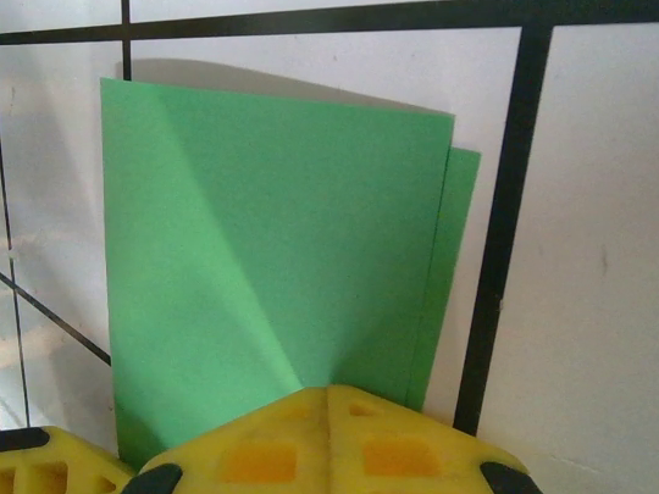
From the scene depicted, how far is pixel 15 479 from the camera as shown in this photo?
131 mm

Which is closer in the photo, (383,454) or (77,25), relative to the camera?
(383,454)

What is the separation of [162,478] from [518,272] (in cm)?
5.5

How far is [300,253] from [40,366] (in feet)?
0.549

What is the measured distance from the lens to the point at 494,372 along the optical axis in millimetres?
73

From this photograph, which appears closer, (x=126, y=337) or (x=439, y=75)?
(x=439, y=75)

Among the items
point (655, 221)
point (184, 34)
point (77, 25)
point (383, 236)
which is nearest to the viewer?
point (655, 221)

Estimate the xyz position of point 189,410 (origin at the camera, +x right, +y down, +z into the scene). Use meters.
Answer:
(-0.037, 0.043, 0.128)

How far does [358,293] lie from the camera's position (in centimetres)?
8.6

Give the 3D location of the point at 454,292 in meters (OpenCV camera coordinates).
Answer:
(0.019, 0.007, 0.075)

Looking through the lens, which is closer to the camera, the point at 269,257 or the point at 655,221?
the point at 655,221

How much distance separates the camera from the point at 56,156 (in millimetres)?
155

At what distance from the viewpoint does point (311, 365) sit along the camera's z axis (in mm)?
96

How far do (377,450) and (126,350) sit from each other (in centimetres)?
10.0

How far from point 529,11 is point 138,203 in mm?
101

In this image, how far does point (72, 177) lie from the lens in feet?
0.495

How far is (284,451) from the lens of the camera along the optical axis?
0.234 ft

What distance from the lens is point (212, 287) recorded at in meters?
0.111

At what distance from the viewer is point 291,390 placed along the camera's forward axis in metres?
0.102

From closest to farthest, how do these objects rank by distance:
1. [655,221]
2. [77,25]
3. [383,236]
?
1. [655,221]
2. [383,236]
3. [77,25]

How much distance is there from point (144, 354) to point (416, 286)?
0.306 ft

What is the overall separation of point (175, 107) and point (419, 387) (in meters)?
0.079

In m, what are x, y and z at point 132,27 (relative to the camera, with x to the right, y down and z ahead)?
(-0.049, -0.054, 0.116)
